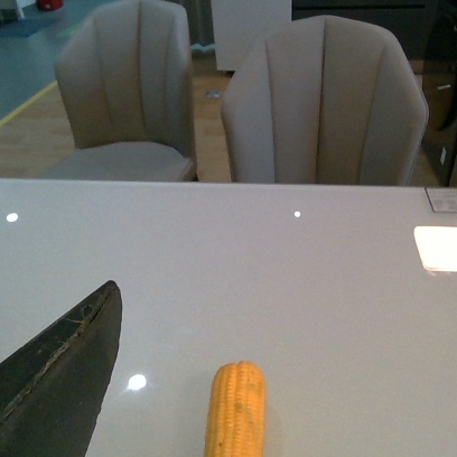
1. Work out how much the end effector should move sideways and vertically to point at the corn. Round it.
left 0.04m / down 0.27m
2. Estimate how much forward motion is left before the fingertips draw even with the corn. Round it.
0.16m
